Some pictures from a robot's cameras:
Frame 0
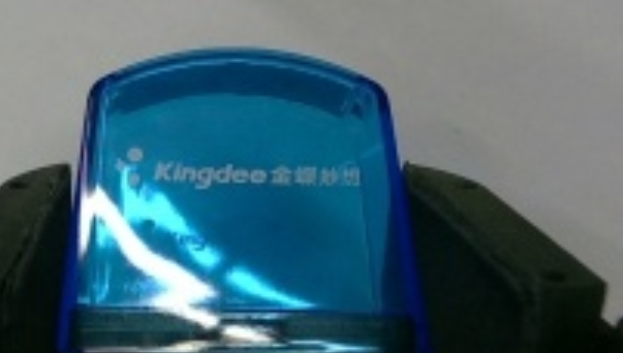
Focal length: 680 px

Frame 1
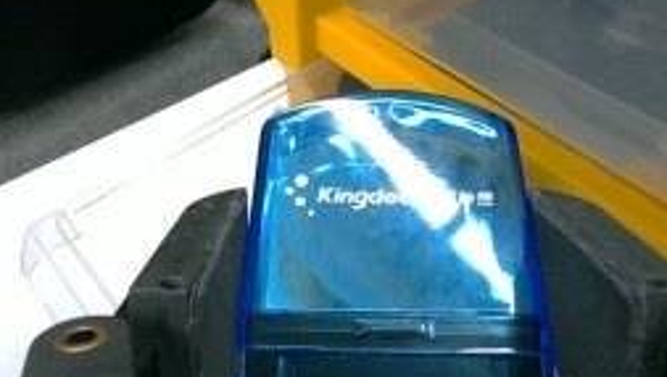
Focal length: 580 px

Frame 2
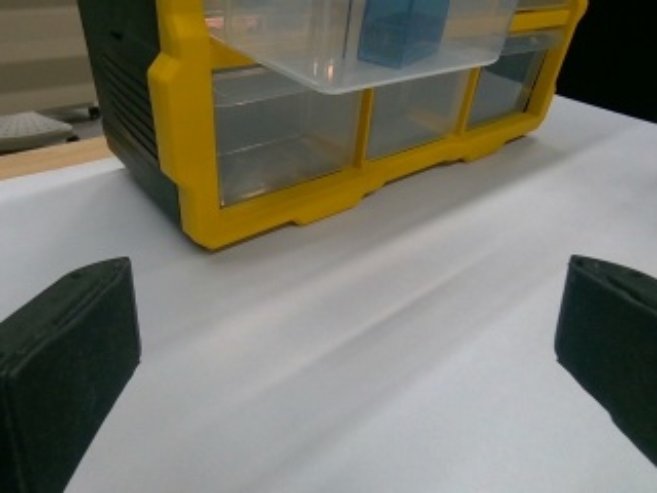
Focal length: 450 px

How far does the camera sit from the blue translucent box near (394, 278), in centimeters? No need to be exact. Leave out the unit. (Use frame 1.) 9
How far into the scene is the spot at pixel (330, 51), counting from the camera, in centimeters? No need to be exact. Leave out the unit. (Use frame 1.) 17
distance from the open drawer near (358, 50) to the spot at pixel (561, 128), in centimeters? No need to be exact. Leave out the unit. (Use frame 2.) 40
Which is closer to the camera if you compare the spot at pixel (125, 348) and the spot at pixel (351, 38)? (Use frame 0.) spot at pixel (125, 348)
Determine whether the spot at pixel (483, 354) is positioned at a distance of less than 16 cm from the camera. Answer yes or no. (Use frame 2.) No
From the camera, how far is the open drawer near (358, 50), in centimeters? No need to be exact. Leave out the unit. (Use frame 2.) 19
